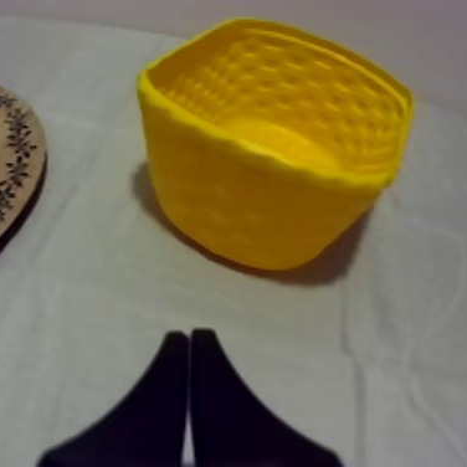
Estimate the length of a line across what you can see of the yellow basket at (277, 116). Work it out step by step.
Real span ≈ 15.7 cm
Edge pixels: (140, 96), (380, 190)
Apparent span = √((380 - 140)² + (190 - 96)²) = 258 px
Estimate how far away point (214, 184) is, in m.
0.297
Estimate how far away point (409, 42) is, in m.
0.573
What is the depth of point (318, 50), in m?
0.420
